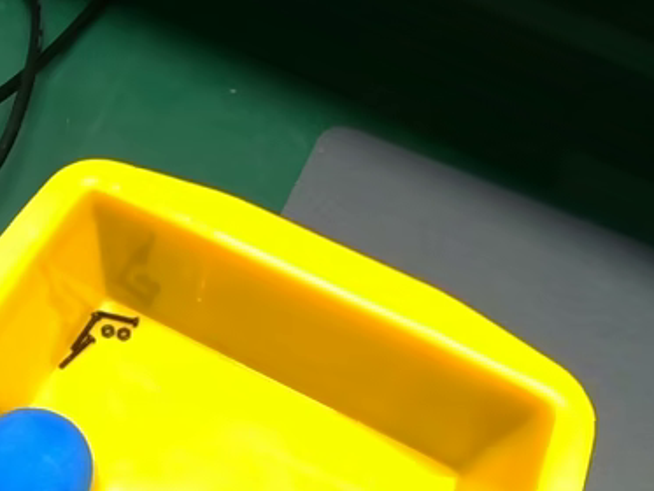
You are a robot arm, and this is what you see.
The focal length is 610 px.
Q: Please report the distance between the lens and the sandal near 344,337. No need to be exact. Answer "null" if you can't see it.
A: null
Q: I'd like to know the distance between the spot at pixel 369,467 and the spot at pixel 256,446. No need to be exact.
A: ~4 centimeters
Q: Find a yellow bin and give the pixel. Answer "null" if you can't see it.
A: 351,281
